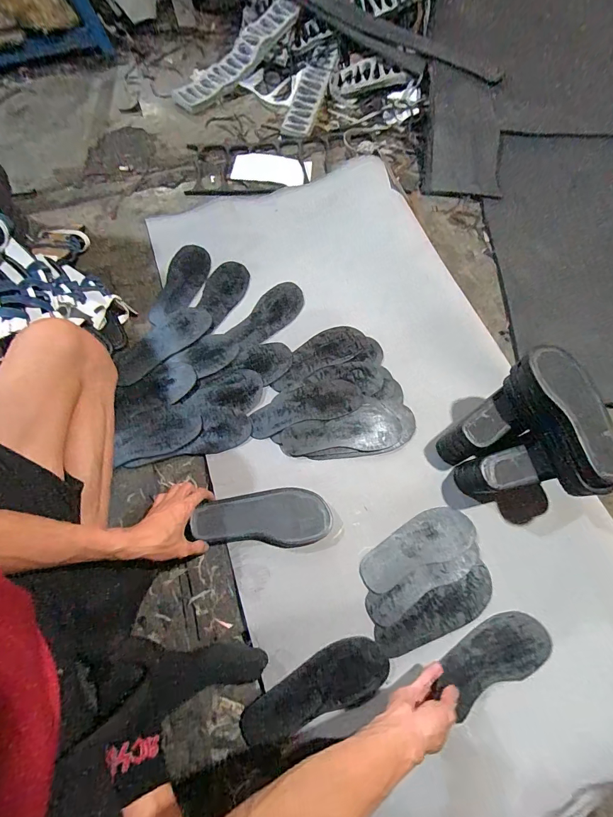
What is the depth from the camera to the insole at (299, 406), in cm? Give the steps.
Opposite edges: (250, 423), (360, 391)
Actual size parallel to the image plane ≈ 24.6 cm
Size in the image = √((360 - 250)² + (423 - 391)²) = 115 px
Focal length ≈ 360 px
Depth = focal length × actual size / size in the image = 360 × 24.6 / 115 = 77.0 cm
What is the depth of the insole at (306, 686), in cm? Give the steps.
Opposite edges: (240, 729), (386, 656)
Actual size parallel to the image plane ≈ 26.3 cm
Size in the image = √((386 - 240)² + (729 - 656)²) = 163 px
Depth = focal length × actual size / size in the image = 360 × 26.3 / 163 = 58.1 cm
